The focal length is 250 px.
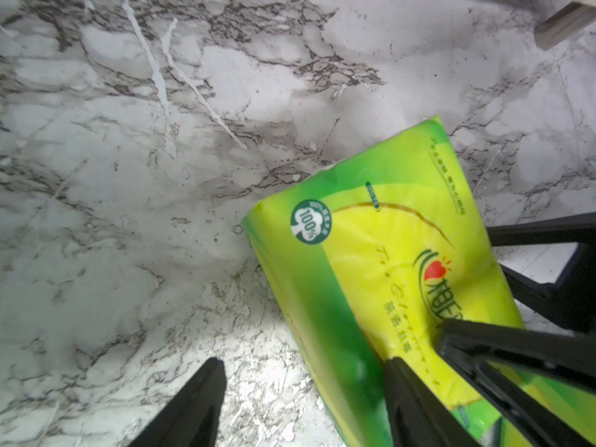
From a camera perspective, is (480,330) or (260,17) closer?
(480,330)

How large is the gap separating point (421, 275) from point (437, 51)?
0.184m

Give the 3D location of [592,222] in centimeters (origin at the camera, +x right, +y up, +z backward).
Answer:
(14.6, 0.0, -12.3)

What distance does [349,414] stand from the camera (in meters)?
0.095

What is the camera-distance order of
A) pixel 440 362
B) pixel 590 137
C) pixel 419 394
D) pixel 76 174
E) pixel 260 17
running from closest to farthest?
pixel 419 394 → pixel 440 362 → pixel 76 174 → pixel 260 17 → pixel 590 137

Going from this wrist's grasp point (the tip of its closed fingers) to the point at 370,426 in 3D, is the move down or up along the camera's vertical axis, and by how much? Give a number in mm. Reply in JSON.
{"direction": "down", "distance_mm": 19}

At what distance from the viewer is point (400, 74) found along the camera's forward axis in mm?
183

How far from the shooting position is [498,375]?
0.278ft

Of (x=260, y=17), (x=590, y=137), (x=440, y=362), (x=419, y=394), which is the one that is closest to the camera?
(x=419, y=394)

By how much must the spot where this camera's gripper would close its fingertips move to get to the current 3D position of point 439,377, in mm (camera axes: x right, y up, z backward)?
(56, -6, -4)

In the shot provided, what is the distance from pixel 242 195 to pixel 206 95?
0.186 ft

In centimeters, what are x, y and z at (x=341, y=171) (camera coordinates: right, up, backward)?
(1.6, 1.8, -9.5)

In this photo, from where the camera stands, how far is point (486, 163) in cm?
20.3

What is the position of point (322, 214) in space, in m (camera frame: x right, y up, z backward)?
(0.009, 0.003, -0.092)

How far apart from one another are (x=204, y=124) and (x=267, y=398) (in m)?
0.150

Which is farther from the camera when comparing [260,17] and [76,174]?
[260,17]

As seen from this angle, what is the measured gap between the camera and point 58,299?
117 mm

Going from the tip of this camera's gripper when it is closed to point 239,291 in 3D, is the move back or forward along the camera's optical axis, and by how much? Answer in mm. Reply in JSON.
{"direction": "forward", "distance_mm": 46}

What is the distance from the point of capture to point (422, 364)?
9.6cm

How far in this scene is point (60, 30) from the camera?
12.5 centimetres

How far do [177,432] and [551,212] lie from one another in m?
0.308

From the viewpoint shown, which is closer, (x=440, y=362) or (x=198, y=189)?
(x=440, y=362)

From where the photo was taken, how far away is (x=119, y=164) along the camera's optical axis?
12.8cm

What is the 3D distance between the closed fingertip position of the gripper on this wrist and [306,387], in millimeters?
67

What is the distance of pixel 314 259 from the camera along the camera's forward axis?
0.090m

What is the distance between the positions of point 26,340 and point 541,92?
39.9 cm

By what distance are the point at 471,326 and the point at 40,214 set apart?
0.187m
